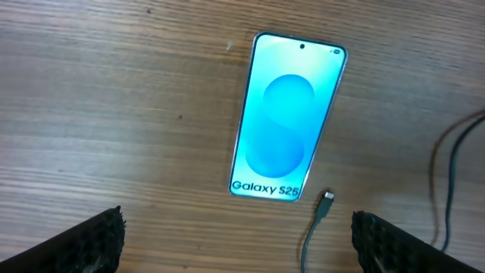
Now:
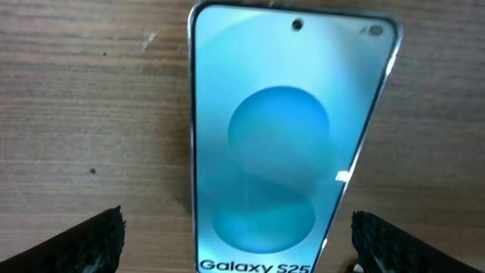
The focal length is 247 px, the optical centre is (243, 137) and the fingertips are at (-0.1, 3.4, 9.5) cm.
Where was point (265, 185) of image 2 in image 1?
[279, 129]
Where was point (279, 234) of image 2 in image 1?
[283, 163]
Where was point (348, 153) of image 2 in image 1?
[323, 114]
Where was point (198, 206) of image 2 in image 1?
[240, 141]
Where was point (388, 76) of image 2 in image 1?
[342, 74]
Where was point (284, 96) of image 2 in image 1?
[294, 79]
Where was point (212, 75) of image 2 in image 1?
[260, 66]
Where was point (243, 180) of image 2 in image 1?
[268, 124]
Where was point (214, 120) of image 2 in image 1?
[258, 89]
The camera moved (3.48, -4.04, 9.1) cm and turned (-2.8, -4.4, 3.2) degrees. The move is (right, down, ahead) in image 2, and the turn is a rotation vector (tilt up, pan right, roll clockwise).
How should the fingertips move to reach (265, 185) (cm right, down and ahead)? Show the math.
Same point in image 1: (279, 129)
Lens distortion: small
Corrected for the turn = (279, 129) rotated by (2.8, 4.4, -3.2) degrees = (298, 114)
Disparity in y = 114 - 185 = -71 px
Pixels from centre = 114 - 137 = -23 px
Depth = (focal length * move down - pixels from centre * move ahead) / disparity = (247 * (-4.04) - (-23) * 9.1) / (-71) = (-997.88 - (-209.3)) / (-71) = -788.58 / (-71) = 11.1 cm
Right of the camera = (x - centre x) * depth / focal length = (265 - 243) * 11.1 / 247 = 1.0 cm
Down from the camera = (y - centre y) * depth / focal length = (185 - 137) * 11.1 / 247 = 2.2 cm
Offset = (right, down, depth) - fingertips = (1.0, 2.2, 11.1) - (-0.1, 3.4, 9.5) = (1.1, -1.2, 1.6) cm
Would the fingertips close on that exact spot? no
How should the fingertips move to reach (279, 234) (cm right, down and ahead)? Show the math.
Same point in image 1: (283, 163)
Lens distortion: small
Corrected for the turn = (283, 163) rotated by (2.8, 4.4, -3.2) degrees = (304, 148)
Disparity in y = 148 - 234 = -86 px
Pixels from centre = 148 - 137 = 11 px
Depth = (focal length * move down - pixels from centre * move ahead) / disparity = (247 * (-4.04) - 11 * 9.1) / (-86) = (-997.88 - 100.1) / (-86) = -1097.98 / (-86) = 12.8 cm
Right of the camera = (x - centre x) * depth / focal length = (279 - 243) * 12.8 / 247 = 1.9 cm
Down from the camera = (y - centre y) * depth / focal length = (234 - 137) * 12.8 / 247 = 5.0 cm
Offset = (right, down, depth) - fingertips = (1.9, 5.0, 12.8) - (-0.1, 3.4, 9.5) = (2.0, 1.6, 3.3) cm
Would the fingertips close on that exact spot? no
